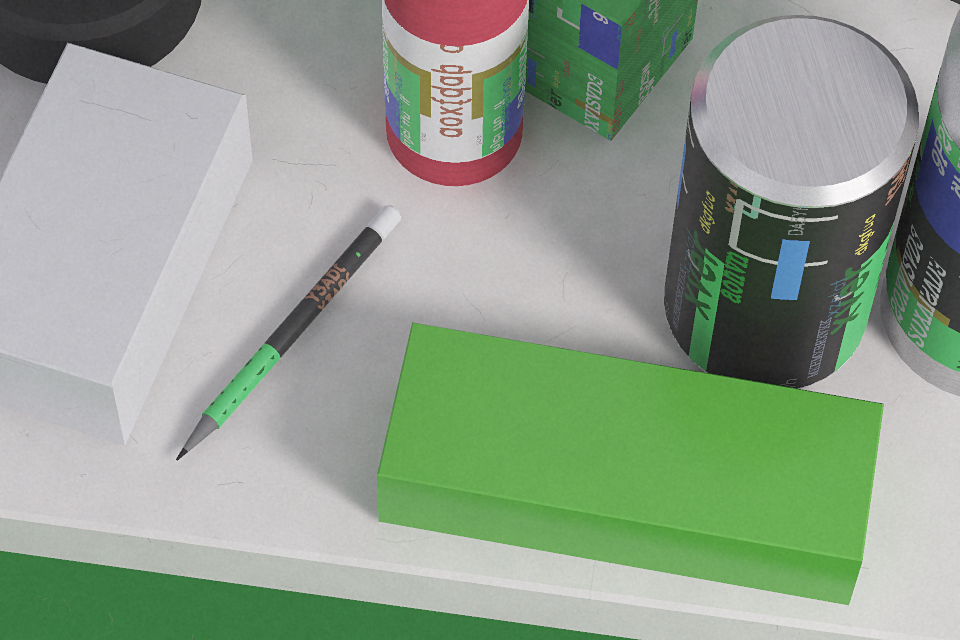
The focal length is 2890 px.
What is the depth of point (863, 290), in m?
0.88
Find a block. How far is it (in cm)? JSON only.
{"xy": [630, 463], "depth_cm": 87.4}
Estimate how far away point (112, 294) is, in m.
0.89
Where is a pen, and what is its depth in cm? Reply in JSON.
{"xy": [293, 326], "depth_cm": 92.6}
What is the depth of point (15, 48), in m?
0.96
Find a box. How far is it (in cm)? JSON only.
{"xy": [109, 233], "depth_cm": 90.3}
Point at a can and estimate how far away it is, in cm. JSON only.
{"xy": [787, 198], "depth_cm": 82.0}
